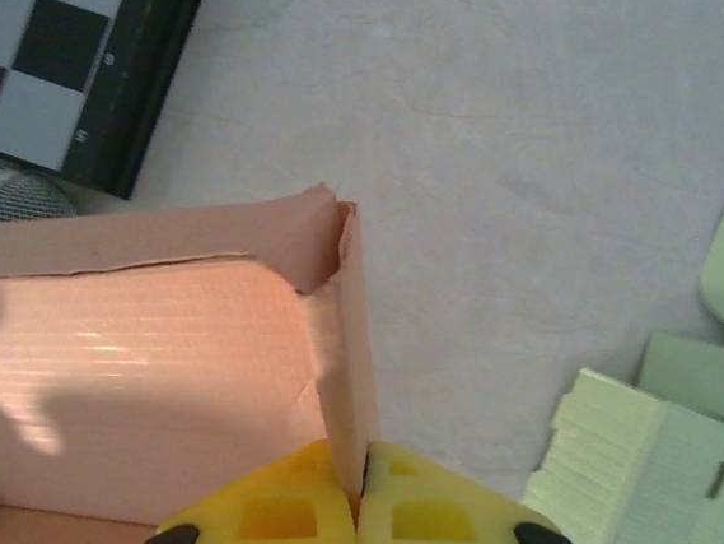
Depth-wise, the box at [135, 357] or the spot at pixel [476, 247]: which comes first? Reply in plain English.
Should be the box at [135, 357].
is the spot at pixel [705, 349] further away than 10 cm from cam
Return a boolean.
True
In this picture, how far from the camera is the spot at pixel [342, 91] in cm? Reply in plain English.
Roughly 28.0 cm.
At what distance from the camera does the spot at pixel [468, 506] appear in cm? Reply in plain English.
It's roughly 6.7 cm from the lens.
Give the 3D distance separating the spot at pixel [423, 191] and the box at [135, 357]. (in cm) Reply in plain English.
~18.6 cm
